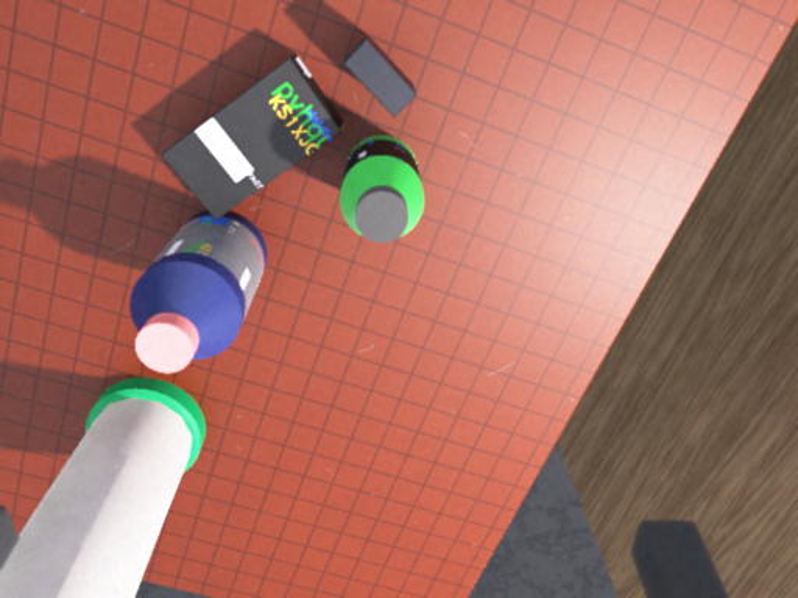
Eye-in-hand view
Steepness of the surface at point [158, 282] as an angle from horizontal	56 deg
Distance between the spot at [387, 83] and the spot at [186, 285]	16.4 cm
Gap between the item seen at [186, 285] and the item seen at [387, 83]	13.0 cm
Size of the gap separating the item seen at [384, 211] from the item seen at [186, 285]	7.3 cm
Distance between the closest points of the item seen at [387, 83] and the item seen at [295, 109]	2.7 cm
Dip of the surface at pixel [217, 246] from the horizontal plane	90 deg
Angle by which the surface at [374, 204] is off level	1 deg
